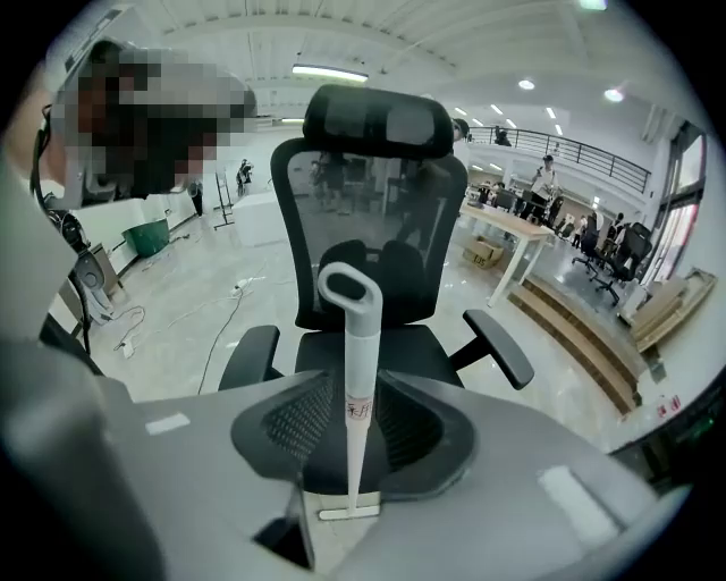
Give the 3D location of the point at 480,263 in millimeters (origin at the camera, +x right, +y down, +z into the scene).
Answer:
(1620, -310, 2019)

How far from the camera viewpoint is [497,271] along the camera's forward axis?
2016 millimetres

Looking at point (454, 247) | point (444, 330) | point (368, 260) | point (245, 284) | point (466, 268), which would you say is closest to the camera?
point (368, 260)

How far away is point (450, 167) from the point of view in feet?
1.264

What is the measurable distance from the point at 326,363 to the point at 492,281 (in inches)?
86.52

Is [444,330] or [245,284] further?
[245,284]

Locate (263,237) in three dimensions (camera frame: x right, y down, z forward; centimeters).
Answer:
(-147.0, -75.4, 238.5)

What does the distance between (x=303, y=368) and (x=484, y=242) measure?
267.6 cm

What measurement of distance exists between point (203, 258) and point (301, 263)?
2.787 metres

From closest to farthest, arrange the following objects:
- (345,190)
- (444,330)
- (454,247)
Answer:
(345,190), (444,330), (454,247)

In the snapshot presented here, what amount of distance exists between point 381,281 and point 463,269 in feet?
6.519

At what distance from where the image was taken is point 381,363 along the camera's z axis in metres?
0.527

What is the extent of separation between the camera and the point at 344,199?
16.43 inches

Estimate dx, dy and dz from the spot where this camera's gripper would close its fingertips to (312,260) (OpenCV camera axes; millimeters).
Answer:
(-125, -127, 363)

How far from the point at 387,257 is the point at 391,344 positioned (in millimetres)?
311

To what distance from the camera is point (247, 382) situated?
256mm

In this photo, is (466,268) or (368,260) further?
(466,268)

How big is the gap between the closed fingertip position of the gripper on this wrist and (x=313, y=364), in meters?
0.467

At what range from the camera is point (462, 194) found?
421mm

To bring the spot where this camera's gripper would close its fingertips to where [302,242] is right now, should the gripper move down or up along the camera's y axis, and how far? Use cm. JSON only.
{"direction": "up", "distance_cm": 17.5}

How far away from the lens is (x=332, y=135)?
32.2 cm

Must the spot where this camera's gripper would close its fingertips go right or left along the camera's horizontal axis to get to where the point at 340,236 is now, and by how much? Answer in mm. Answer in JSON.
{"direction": "left", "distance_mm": 44}

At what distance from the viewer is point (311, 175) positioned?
38.3cm

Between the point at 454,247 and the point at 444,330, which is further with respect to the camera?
the point at 454,247

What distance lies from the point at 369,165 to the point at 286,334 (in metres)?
1.147

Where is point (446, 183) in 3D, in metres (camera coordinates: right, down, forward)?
(0.241, -0.288, 0.405)

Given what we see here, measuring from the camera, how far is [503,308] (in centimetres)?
144.0
